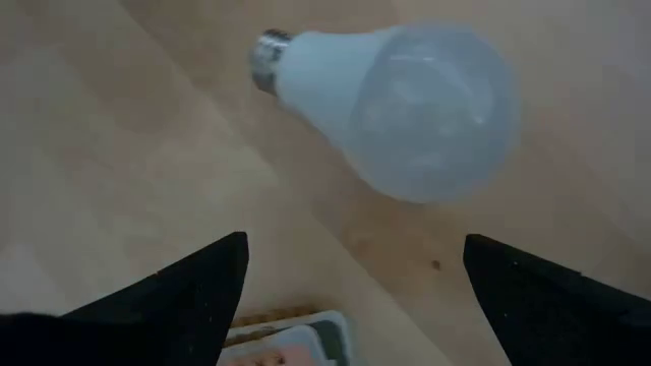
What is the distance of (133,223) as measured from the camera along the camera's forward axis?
0.170m

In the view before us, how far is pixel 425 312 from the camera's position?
0.146 meters

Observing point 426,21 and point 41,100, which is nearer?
point 426,21

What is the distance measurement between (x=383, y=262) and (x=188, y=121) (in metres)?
0.118

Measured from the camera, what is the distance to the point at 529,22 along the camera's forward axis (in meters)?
0.140

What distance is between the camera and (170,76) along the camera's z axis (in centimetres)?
16.8

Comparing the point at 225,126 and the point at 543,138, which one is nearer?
the point at 543,138

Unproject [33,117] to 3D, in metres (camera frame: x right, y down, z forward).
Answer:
(-0.163, -0.037, 0.181)

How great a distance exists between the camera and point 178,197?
166 mm

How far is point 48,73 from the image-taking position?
180 millimetres

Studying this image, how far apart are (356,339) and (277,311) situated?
39 millimetres

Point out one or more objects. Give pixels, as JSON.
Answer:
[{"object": "bulb", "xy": [407, 107]}]

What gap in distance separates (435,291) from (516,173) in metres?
0.062

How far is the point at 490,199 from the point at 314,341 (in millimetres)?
97

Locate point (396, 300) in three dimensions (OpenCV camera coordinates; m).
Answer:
(0.031, 0.052, 0.148)

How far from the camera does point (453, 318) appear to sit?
14.4 centimetres

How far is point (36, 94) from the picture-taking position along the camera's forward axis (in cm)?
18.1
